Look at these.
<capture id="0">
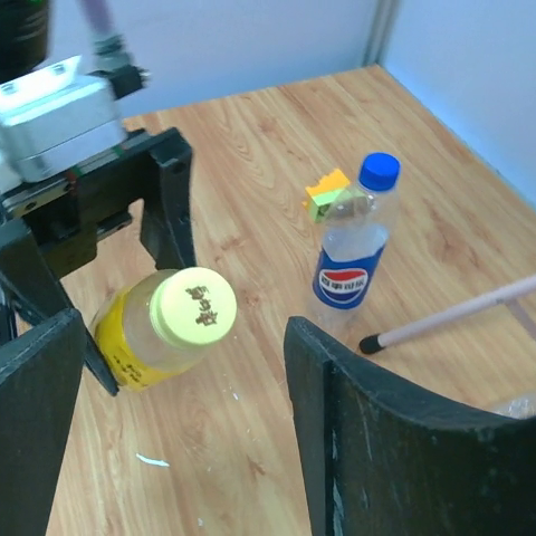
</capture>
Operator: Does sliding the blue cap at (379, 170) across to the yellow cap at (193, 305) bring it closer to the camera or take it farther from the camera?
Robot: closer
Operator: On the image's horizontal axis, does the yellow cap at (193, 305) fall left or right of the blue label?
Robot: left
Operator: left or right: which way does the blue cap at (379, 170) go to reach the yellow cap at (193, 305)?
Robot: left
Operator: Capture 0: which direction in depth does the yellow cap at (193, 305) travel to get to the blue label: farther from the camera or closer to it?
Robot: farther
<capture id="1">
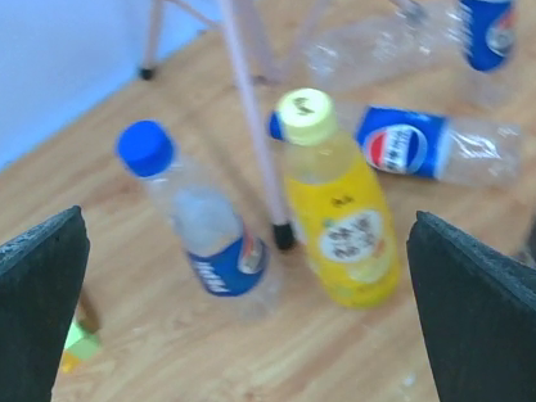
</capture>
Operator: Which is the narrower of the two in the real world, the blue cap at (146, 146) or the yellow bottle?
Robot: the blue cap
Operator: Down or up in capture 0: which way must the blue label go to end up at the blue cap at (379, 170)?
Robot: up
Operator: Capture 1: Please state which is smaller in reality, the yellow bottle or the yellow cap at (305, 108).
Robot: the yellow cap
